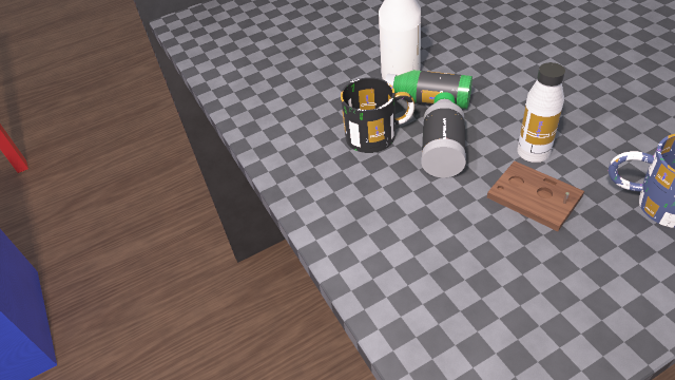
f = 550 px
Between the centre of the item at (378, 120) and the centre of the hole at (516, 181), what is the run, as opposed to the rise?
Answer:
8.6 in
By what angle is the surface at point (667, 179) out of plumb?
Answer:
1°
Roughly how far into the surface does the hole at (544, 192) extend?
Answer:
0.2 in
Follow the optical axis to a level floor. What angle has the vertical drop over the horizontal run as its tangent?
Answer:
47°
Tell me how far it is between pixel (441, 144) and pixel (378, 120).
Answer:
3.7 in
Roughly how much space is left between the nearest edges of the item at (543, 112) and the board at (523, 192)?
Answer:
0.8 in
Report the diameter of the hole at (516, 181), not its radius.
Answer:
0.7 in
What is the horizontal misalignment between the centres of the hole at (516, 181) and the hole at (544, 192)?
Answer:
1.5 in
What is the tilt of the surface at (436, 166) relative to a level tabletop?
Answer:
90°
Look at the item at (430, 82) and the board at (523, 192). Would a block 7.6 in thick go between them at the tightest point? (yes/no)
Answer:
no
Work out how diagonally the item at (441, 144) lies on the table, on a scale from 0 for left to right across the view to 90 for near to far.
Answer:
82°
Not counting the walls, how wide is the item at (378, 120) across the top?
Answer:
2.7 in
